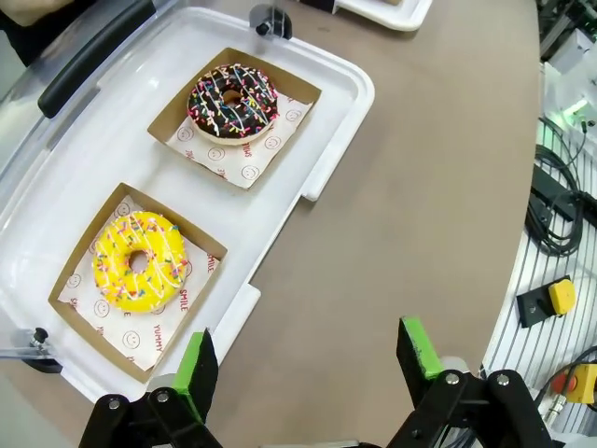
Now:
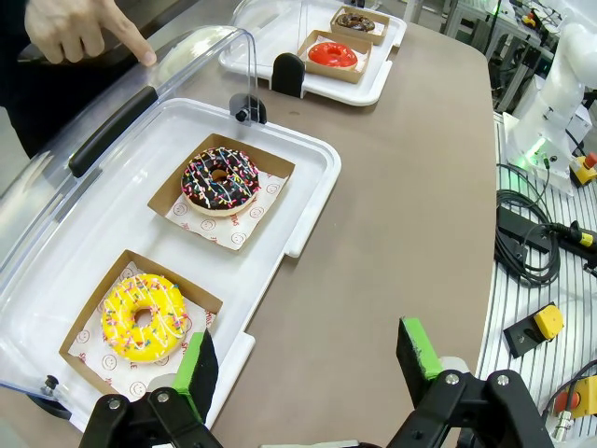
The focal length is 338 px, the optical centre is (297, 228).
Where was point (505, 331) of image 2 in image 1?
[518, 297]
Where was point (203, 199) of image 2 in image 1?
[212, 125]
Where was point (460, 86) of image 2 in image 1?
[508, 27]
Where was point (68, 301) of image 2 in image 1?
[59, 239]
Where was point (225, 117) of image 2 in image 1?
[243, 29]
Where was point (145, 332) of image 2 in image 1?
[140, 281]
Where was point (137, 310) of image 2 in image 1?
[132, 252]
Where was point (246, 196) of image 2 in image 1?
[262, 124]
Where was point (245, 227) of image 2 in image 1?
[259, 159]
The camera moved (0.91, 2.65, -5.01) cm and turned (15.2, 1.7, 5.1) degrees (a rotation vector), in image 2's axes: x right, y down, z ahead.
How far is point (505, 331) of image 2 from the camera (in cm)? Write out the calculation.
Match in image 1: (518, 297)
Lens distortion: too large to triangulate
Depth by eye ≈ 50.5 cm
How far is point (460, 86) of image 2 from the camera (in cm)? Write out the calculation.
Match in image 1: (508, 27)
Lens distortion: too large to triangulate
Depth by eye ≈ 64.3 cm
